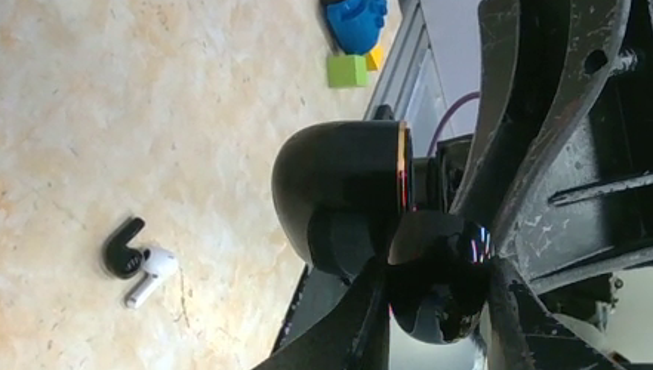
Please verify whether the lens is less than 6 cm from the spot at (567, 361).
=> Nope.
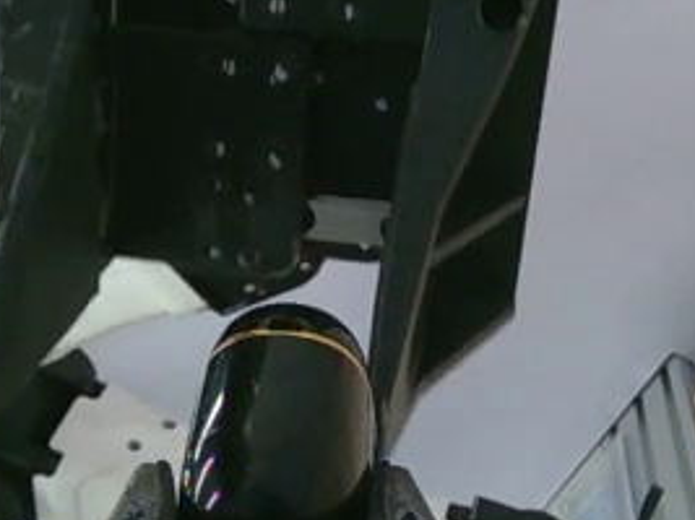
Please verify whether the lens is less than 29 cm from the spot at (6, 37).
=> Yep.
